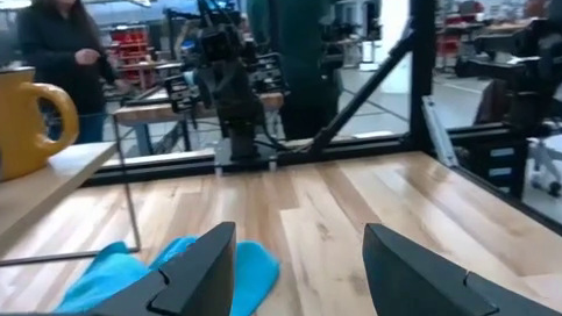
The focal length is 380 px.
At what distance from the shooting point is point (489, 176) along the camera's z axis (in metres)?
0.802

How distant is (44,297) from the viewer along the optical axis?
0.400m

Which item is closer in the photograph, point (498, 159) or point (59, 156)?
point (59, 156)

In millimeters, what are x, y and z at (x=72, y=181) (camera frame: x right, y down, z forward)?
(-192, 22, 340)

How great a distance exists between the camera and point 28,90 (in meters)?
0.344

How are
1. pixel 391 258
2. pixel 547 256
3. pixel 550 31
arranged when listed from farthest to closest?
pixel 550 31
pixel 547 256
pixel 391 258

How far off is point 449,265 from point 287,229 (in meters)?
0.438

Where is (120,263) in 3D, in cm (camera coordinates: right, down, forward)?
(-18.0, 11.8, 41.2)

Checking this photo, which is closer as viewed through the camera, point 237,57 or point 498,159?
point 237,57

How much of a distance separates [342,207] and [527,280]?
252mm

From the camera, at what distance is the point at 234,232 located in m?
0.099

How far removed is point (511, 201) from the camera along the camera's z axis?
0.534 metres

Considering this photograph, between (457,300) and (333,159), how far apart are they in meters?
0.717

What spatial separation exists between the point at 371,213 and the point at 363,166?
0.663 ft

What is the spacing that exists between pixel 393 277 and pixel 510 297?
26 millimetres

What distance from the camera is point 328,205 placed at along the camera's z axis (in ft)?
1.876

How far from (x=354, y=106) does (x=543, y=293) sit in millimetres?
472

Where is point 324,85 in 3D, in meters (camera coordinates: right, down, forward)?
(0.199, -0.338, 1.788)

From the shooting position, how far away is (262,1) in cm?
176.1

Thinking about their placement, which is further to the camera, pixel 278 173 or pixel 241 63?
pixel 278 173

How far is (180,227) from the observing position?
1.777 feet

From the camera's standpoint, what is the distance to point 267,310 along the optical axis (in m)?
0.355

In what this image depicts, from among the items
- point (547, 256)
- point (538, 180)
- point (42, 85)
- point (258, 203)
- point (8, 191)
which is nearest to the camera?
point (8, 191)
